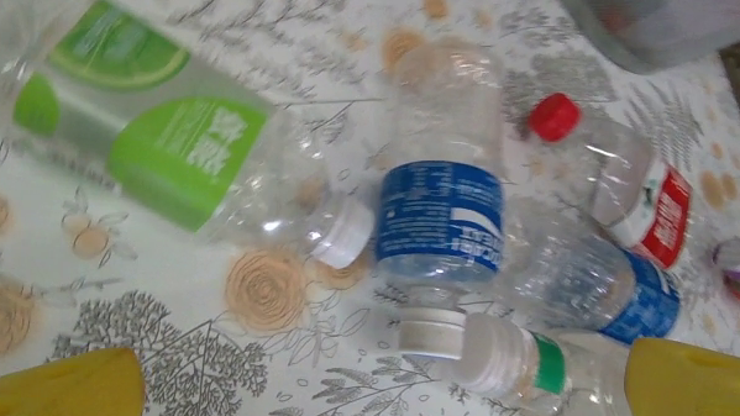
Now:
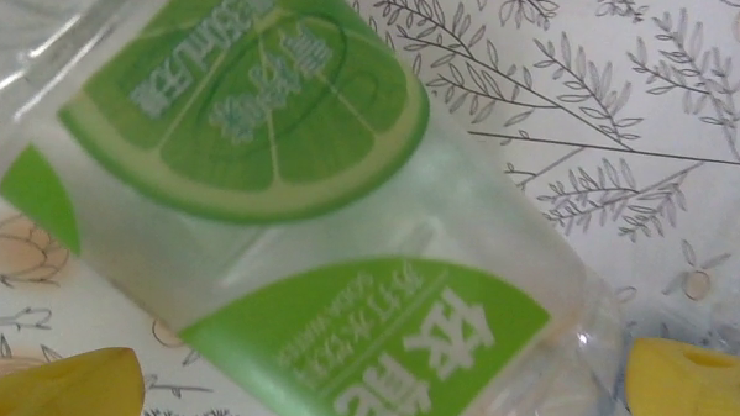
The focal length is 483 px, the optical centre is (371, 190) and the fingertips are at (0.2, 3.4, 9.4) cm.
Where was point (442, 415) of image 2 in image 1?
[237, 157]
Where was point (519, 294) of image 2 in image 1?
[251, 108]
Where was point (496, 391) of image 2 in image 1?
[257, 145]
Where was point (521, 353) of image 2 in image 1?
[262, 129]
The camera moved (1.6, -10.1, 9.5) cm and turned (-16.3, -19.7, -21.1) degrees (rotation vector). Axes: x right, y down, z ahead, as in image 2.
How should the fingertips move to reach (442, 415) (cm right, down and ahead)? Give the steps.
Match in image 1: (237, 157)
Lens distortion: small
With the camera's turn undone = (237, 157) rotated by (16.3, 19.7, 21.1) degrees = (448, -1)
Shift in y = -1 - 415 = -416 px
Pixels from centre = -1 - 190 = -191 px
Depth = (focal length * move down - pixels from centre * move ahead) / shift = (483 * (-10.1) - (-191) * 9.5) / (-416) = (-4878.3 - (-1814.5)) / (-416) = -3063.8 / (-416) = 7.4 cm
Right of the camera = (x - centre x) * depth / focal length = (442 - 371) * 7.4 / 483 = 1.1 cm
Down from the camera = (y - centre y) * depth / focal length = (415 - 190) * 7.4 / 483 = 3.4 cm
From the fingertips = (right, down, depth) - fingertips = (1.1, 3.4, 7.4) - (0.2, 3.4, 9.4) = (0.9, 0.0, -2.0) cm
Would closing now pinch that exact spot? yes
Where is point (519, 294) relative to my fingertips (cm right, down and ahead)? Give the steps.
Match in image 1: (251, 108)
Lens distortion: small
With the camera's turn undone = (251, 108) rotated by (16.3, 19.7, 21.1) degrees = (481, -51)
Shift in y = -51 - 294 = -345 px
Pixels from centre = -51 - 190 = -241 px
Depth = (focal length * move down - pixels from centre * move ahead) / shift = (483 * (-10.1) - (-241) * 9.5) / (-345) = (-4878.3 - (-2289.5)) / (-345) = -2588.8 / (-345) = 7.5 cm
Right of the camera = (x - centre x) * depth / focal length = (519 - 371) * 7.5 / 483 = 2.3 cm
Down from the camera = (y - centre y) * depth / focal length = (294 - 190) * 7.5 / 483 = 1.6 cm
From the fingertips = (right, down, depth) - fingertips = (2.3, 1.6, 7.5) - (0.2, 3.4, 9.4) = (2.1, -1.8, -1.9) cm
Would closing now pinch that exact spot? no
